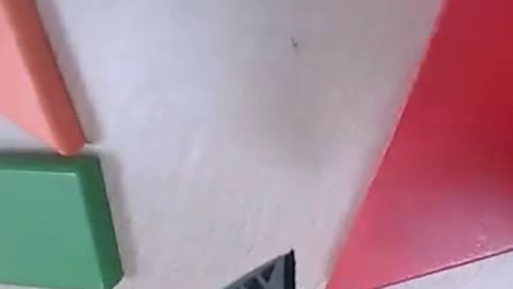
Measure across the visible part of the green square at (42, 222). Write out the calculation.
Physical size ≈ 3.7 cm
Endpoints: (27, 150), (56, 287)
Apparent size = √((56 − 27)² + (287 − 150)²) = 140 px
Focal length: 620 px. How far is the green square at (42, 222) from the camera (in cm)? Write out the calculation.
Depth = focal length × physical size ÷ apparent size = 620 × 3.7 ÷ 140 = 16.4 cm
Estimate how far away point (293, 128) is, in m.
0.142
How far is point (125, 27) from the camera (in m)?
0.143
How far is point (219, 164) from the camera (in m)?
0.150
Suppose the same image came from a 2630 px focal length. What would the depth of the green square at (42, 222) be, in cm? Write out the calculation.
Depth = focal length × physical size ÷ apparent size = 2630 × 3.7 ÷ 140 = 69.5 cm
